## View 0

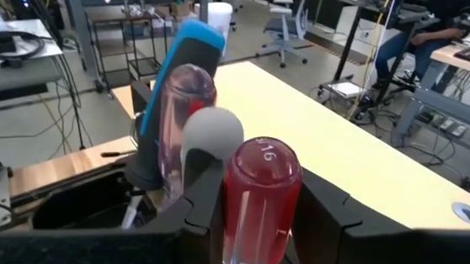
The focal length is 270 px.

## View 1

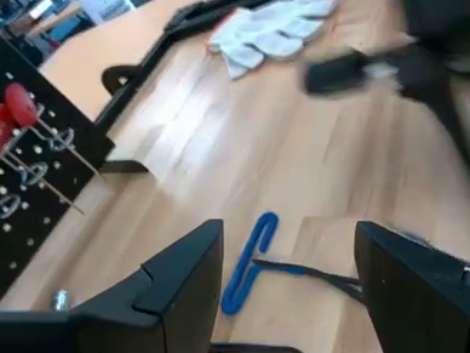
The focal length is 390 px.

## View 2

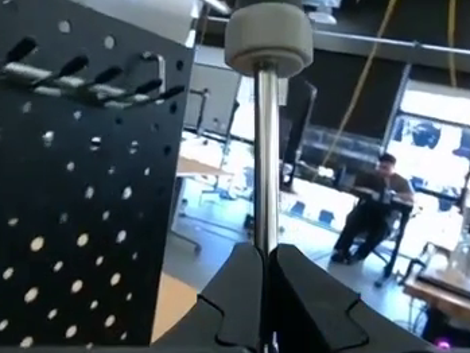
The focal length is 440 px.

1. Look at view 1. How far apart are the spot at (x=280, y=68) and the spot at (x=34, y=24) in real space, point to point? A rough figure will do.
roughly 310 centimetres
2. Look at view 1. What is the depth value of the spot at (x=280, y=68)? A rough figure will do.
roughly 43 centimetres
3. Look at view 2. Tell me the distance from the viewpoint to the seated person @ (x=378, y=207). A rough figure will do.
roughly 445 centimetres
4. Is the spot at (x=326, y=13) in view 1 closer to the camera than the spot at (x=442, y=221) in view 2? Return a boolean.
true
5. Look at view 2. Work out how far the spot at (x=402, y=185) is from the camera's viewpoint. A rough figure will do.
roughly 445 centimetres
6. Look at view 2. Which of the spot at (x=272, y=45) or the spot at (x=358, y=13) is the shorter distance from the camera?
the spot at (x=272, y=45)
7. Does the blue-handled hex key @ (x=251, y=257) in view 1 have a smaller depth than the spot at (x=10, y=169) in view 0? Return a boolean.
true
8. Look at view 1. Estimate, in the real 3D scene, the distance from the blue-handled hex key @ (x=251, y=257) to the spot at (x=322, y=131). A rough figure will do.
roughly 12 centimetres
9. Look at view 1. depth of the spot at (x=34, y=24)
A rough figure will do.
roughly 294 centimetres
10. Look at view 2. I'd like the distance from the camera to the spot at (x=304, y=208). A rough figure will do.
roughly 505 centimetres
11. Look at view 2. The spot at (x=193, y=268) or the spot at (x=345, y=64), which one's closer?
the spot at (x=193, y=268)
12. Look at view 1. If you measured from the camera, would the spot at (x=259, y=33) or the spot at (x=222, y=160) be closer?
the spot at (x=222, y=160)
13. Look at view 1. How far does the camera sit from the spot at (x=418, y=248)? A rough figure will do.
roughly 8 centimetres
